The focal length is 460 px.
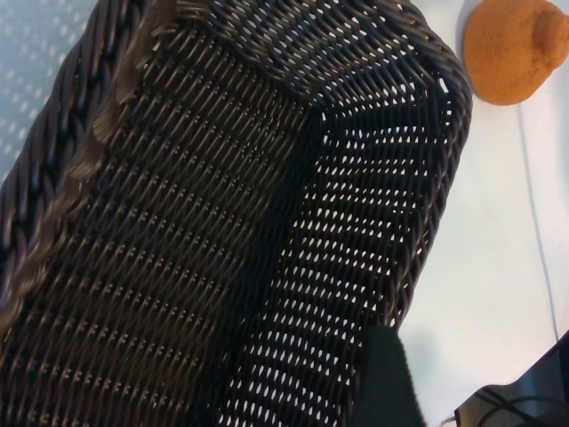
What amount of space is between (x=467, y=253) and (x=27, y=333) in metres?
0.42

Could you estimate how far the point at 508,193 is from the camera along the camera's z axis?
541 millimetres

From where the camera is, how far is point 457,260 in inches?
19.20

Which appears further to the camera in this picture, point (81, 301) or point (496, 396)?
point (496, 396)

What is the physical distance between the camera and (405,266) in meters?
0.25

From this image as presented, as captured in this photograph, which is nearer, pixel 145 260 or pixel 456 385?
pixel 145 260

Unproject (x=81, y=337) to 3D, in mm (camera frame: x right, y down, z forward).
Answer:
(-114, 74, 253)

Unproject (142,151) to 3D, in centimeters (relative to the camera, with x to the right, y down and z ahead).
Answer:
(-8.4, -2.8, 26.2)

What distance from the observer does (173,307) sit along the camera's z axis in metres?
0.28

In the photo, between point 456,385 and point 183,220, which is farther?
point 456,385

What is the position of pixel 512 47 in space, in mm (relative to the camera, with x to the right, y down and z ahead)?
(210, -146, 437)

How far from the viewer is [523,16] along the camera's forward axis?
1.418 ft

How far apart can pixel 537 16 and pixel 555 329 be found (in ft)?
1.50

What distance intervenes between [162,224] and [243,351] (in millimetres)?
104

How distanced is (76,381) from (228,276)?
104 millimetres

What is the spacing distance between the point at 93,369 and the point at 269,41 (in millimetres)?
217

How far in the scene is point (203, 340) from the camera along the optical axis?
0.30 metres

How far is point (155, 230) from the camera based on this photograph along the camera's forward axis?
0.891ft

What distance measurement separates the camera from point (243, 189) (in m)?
0.31

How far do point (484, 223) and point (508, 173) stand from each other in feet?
0.23

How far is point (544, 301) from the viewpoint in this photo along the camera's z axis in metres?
0.64
